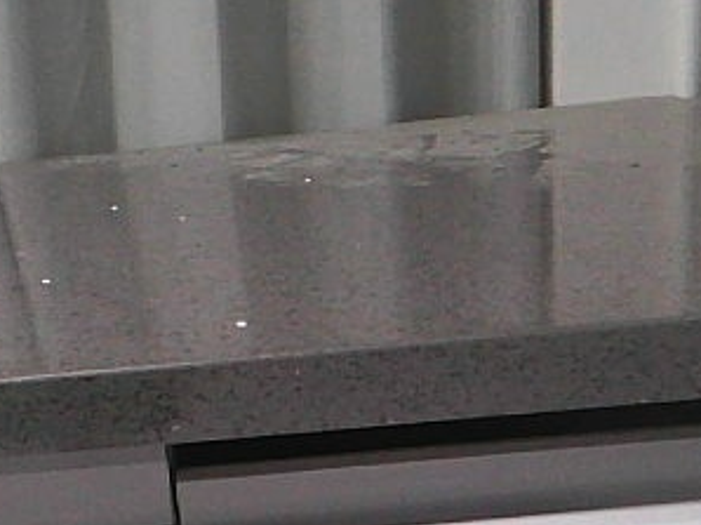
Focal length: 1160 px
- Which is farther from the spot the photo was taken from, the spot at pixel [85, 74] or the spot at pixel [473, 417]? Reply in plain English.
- The spot at pixel [85, 74] is further.
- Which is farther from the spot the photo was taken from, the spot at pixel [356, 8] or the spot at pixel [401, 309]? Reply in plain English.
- The spot at pixel [356, 8] is further.
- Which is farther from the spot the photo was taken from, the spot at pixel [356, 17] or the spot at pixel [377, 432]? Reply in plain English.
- The spot at pixel [356, 17] is further.
